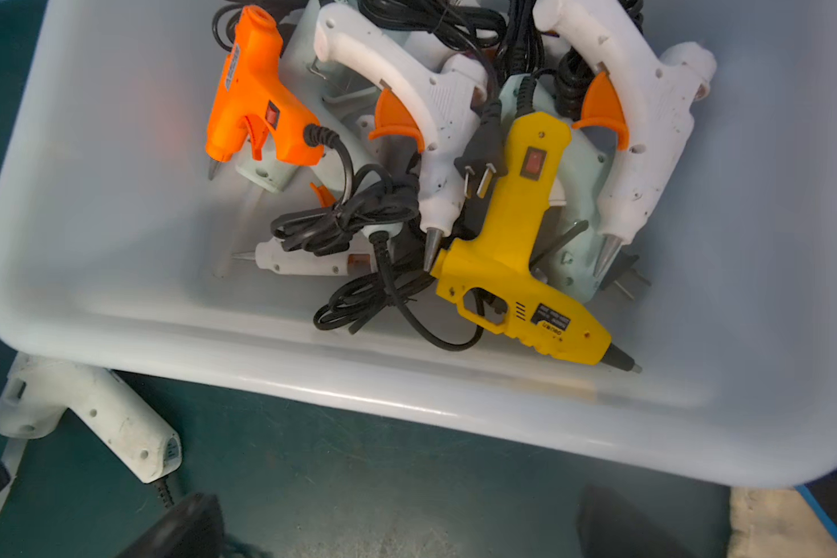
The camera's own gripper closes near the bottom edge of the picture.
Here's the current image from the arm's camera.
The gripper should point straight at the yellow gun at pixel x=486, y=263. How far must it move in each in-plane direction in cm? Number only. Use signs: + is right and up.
(4.7, 1.2)
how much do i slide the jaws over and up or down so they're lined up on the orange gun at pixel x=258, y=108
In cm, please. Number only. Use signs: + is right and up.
(-8.6, 8.4)
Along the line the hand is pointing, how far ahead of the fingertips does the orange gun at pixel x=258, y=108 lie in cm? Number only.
19.0
